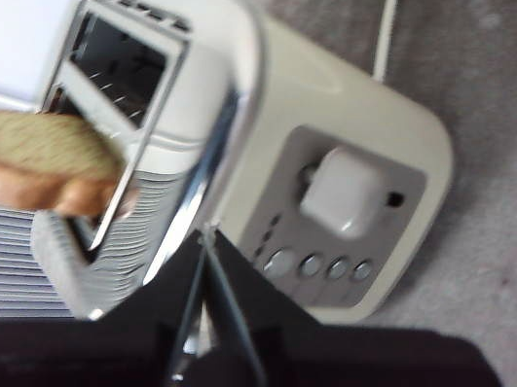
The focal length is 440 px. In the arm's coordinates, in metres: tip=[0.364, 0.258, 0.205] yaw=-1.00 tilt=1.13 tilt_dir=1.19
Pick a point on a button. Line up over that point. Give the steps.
Button: pixel (343, 193)
Where the gripper would land: (474, 298)
Error right in the image ≈ 0.015 m (measured parallel to the ground, though from here the point appears left of the landing spot)
Error up in the image ≈ 0.022 m
Image right, in the arm's axes = (cos(yaw), sin(yaw)) = (cos(-1.00), sin(-1.00)) = (0.540, -0.841)
Image up, in the arm's axes = (-sin(yaw), cos(yaw)) = (0.841, 0.540)
Move = error right * image right + error up * image up = 0.015 * (0.540, -0.841) + 0.022 * (0.841, 0.540) = (0.027, -0.001) m
New position = tip + move = (0.364, 0.258) + (0.027, -0.001) = (0.391, 0.257) m
Length of the move = sqrt(0.027^2 + (-0.001)^2) = 0.027 m
Lined up before moving (within 0.02 m)? 0.027 >= 0.02, so no
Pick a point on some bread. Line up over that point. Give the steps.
Bread: pixel (42, 159)
Where the gripper would land: (474, 298)
Error right in the image ≈ -0.108 m
Error up in the image ≈ 0.058 m
Image right, in the arm's axes = (cos(yaw), sin(yaw)) = (cos(-1.00), sin(-1.00)) = (0.540, -0.841)
Image up, in the arm's axes = (-sin(yaw), cos(yaw)) = (0.841, 0.540)
Move = error right * image right + error up * image up = -0.108 * (0.540, -0.841) + 0.058 * (0.841, 0.540) = (-0.010, 0.122) m
New position = tip + move = (0.364, 0.258) + (-0.010, 0.122) = (0.354, 0.380) m
Length of the move = sqrt((-0.010)^2 + 0.122^2) = 0.122 m
Lined up before moving (within 0.02 m)? 0.122 >= 0.02, so no
